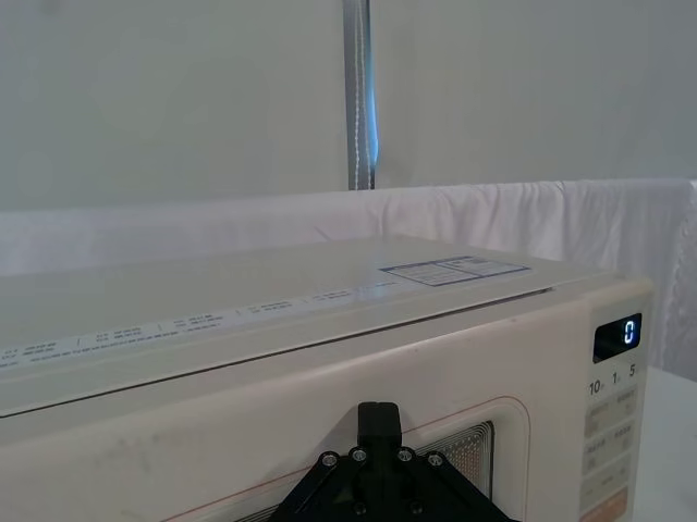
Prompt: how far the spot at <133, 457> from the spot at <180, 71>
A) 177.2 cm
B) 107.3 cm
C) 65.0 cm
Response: C

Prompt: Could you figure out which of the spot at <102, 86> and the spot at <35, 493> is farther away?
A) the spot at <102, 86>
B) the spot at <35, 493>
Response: A

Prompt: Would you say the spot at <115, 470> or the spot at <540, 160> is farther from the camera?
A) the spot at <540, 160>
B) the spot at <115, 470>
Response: A

